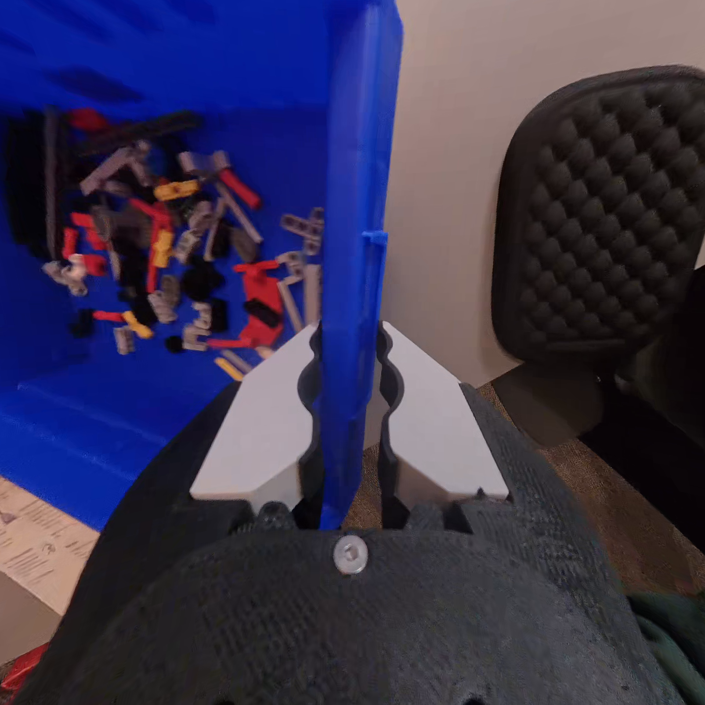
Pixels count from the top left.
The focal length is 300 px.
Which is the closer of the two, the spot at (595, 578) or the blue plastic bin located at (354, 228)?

The spot at (595, 578).

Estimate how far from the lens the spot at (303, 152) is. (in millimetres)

174 millimetres.

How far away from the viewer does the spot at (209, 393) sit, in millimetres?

257 millimetres.

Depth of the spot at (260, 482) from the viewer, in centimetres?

6.5 centimetres.

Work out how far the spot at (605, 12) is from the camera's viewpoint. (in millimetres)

172 millimetres.

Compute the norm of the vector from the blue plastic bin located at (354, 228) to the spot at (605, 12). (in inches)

8.8 inches.

